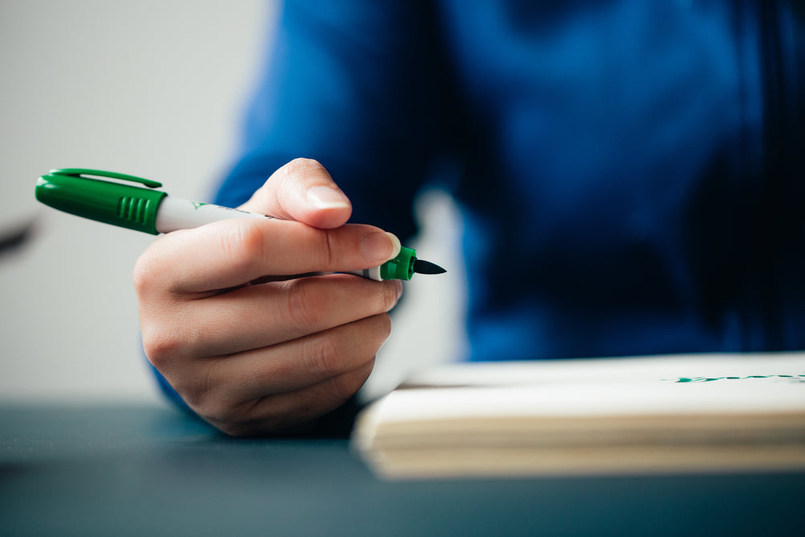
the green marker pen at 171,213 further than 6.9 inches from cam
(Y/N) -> Y
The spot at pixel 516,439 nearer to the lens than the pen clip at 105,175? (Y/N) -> Y
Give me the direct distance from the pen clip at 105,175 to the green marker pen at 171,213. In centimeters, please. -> 2.7
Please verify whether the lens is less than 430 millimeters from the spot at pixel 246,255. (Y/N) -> Y
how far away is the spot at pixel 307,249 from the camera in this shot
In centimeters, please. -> 20.7
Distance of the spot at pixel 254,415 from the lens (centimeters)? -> 22.7
